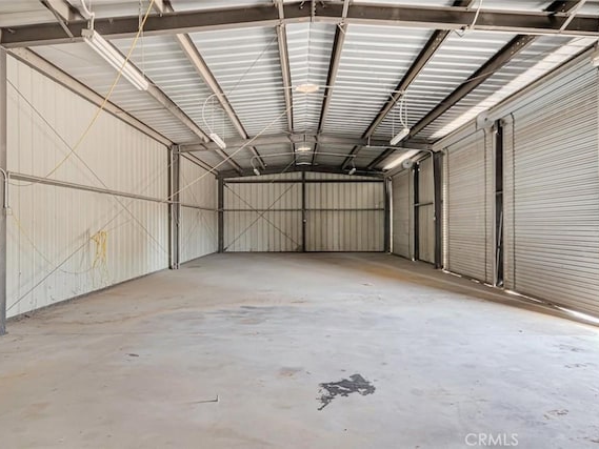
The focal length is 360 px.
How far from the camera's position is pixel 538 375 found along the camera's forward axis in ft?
10.5

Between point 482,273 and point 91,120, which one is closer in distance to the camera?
point 91,120

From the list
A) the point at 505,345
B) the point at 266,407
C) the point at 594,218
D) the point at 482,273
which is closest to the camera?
the point at 266,407

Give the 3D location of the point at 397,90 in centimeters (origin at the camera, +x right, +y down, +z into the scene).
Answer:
(189, -259, 710)

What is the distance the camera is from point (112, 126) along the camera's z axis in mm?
7559

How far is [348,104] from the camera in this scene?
8.26m

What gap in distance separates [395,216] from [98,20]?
13.8 metres

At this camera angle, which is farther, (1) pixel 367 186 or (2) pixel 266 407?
(1) pixel 367 186

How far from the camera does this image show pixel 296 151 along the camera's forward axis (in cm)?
1306

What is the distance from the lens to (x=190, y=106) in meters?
7.93

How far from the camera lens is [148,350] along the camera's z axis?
3.77m

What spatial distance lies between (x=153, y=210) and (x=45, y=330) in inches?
217

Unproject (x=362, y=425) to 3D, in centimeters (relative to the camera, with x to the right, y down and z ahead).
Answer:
(41, 131, 238)

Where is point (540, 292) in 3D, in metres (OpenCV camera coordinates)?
(4.07, 1.16, 6.25)

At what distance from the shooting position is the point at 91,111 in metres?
6.74

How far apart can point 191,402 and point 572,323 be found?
16.2 ft

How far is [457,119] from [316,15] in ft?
17.7

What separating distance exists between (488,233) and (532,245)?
151 cm

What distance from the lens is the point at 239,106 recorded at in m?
8.21

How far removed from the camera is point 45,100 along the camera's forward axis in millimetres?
5558

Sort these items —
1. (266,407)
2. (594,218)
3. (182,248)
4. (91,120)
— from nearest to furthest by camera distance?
(266,407) < (594,218) < (91,120) < (182,248)

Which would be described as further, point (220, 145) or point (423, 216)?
point (423, 216)

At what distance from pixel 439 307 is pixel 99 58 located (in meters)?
6.59
